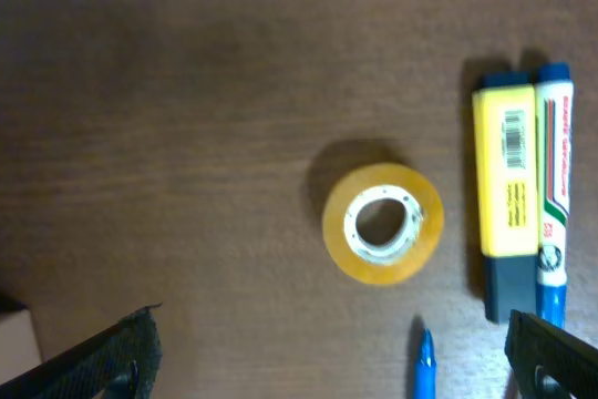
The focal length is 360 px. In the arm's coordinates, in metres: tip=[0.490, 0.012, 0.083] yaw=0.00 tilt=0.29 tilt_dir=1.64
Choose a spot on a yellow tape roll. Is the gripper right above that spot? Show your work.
Yellow tape roll: pixel (381, 225)
Spot straight below the gripper: (340, 251)
Offset right in the picture ≈ 0.020 m
Offset up in the picture ≈ 0.009 m
Picture right, in the arm's axes = (cos(yaw), sin(yaw)) = (cos(0.00), sin(0.00)) = (1.000, 0.000)
Picture up, in the arm's axes = (-sin(yaw), cos(yaw)) = (0.000, 1.000)
Move = offset right × picture right + offset up × picture up = 0.020 × (1.000, 0.000) + 0.009 × (0.000, 1.000) = (0.020, 0.009) m
New position = tip + move = (0.490, 0.012) + (0.020, 0.009) = (0.510, 0.021) m
Distance to move = √(0.020² + 0.009²) = 0.022 m
Lined up (within 0.02 m)? 0.022 ≥ 0.02, so no
